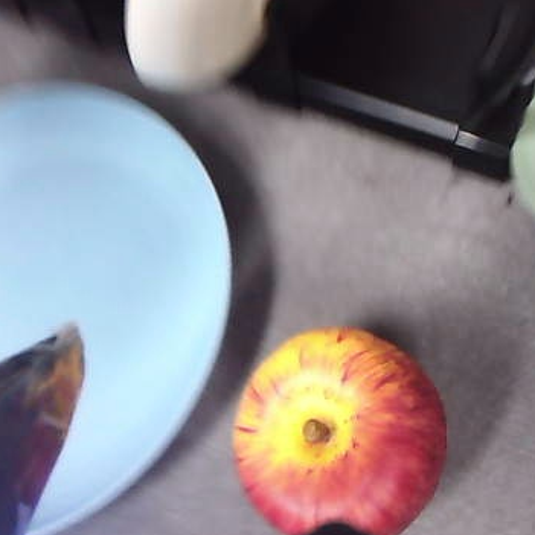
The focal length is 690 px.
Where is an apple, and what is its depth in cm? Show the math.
Location: (340, 436)
Edges: (233, 431), (445, 435)
Apparent span = √((445 − 233)² + (435 − 431)²) = 212 px
Actual span ≈ 6.8 cm
Distance from the camera = focal length × actual span / apparent span = 690 × 6.8 / 212 = 22.1 cm
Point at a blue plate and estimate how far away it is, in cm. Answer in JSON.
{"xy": [54, 205], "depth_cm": 32.8}
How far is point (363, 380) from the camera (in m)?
0.213
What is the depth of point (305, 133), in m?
0.325
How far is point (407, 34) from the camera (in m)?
0.328
